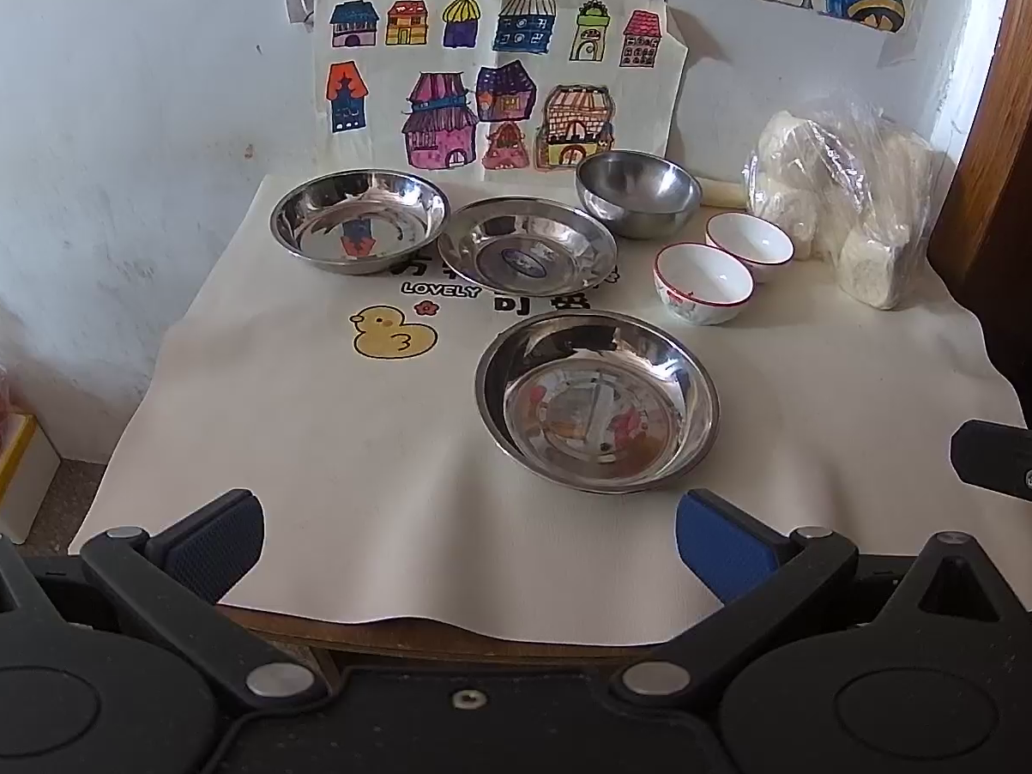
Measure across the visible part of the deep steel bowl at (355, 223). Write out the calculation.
Actual size ~ 16.3 cm
Opposite edges: (270, 222), (445, 222)
Apparent size = 445 - 270 = 175 px
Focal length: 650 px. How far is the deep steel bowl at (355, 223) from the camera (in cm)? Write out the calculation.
Depth = focal length * actual size / apparent size = 650 * 16.3 / 175 = 60.5 cm
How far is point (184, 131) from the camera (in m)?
0.657
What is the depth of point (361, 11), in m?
0.565
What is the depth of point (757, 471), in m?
0.406
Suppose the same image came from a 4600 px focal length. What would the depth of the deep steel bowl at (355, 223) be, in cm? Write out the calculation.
Depth = focal length * actual size / apparent size = 4600 * 16.3 / 175 = 428.5 cm
